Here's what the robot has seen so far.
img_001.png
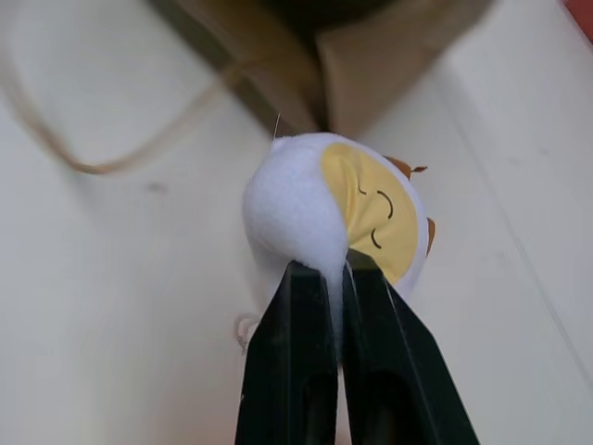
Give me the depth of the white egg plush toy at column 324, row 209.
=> About 8.8 centimetres.
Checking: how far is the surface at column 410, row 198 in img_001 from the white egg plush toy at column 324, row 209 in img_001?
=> About 4.9 centimetres.
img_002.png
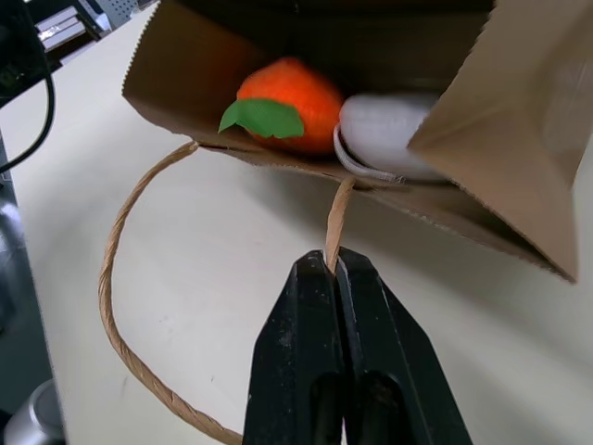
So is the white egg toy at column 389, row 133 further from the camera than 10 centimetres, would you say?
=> Yes.
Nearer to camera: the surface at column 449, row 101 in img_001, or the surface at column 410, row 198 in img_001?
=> The surface at column 410, row 198 in img_001.
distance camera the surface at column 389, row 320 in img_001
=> About 6.7 centimetres.
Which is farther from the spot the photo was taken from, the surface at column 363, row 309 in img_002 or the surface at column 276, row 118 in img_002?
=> The surface at column 276, row 118 in img_002.
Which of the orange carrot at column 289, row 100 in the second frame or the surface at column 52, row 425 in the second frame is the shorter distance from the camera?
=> The orange carrot at column 289, row 100 in the second frame.
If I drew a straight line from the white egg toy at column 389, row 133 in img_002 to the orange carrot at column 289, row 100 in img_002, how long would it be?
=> About 6.1 centimetres.
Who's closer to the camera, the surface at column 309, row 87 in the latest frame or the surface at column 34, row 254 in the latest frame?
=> The surface at column 309, row 87 in the latest frame.
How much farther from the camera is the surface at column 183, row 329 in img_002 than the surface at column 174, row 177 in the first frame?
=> 4.5 centimetres.
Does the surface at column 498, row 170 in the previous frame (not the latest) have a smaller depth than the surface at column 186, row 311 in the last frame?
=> No.
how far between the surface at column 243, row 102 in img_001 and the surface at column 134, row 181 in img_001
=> About 7.6 centimetres.
